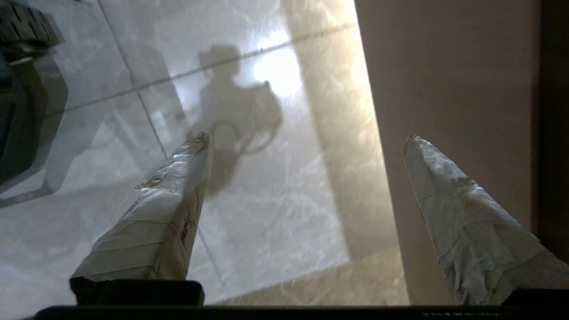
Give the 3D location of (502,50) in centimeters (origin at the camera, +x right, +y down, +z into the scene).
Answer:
(13.8, -7.0, 17.9)

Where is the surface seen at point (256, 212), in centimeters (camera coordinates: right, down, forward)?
(-7.1, 12.6, 70.8)

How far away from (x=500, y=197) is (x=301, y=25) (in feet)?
1.63

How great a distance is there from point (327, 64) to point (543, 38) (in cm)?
48.7

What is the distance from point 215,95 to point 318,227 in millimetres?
411

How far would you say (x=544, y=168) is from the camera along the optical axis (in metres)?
0.18

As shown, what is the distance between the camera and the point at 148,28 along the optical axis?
0.56m

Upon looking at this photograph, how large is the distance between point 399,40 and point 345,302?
1.906 ft

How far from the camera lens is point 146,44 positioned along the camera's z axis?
570 mm

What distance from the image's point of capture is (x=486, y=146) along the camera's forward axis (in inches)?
8.61

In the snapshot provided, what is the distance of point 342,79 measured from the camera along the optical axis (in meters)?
0.63

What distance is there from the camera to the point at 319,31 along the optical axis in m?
0.59

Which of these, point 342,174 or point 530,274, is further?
point 342,174

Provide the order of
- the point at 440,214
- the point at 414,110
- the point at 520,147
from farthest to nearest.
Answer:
the point at 414,110, the point at 520,147, the point at 440,214

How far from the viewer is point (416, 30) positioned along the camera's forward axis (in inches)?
10.36

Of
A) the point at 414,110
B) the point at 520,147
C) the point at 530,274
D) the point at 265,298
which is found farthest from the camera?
the point at 265,298

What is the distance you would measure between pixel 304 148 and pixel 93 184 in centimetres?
48.8

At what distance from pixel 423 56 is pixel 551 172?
0.470 feet

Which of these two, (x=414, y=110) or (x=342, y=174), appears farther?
(x=342, y=174)

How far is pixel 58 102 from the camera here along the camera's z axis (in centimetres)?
58.6

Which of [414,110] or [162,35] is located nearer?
[414,110]

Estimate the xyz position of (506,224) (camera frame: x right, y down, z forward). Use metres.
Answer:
(0.059, 0.017, 0.075)

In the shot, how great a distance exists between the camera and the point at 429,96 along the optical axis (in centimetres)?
27.5
